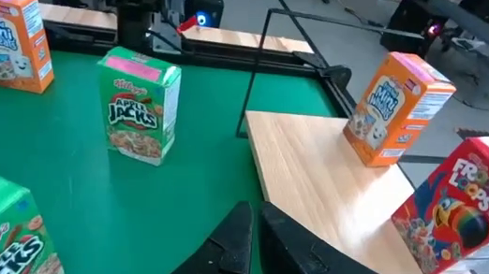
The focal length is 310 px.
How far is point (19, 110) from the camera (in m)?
0.40
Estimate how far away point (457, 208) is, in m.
0.26
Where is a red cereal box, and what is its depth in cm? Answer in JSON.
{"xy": [463, 218], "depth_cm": 25.5}
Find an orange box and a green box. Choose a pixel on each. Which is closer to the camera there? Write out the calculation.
Orange box: pixel (408, 92), depth: about 32.2 cm
Green box: pixel (140, 79), depth: about 29.1 cm
Comparison: 29.1 < 32.2
Closer: green box
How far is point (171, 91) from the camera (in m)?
0.31
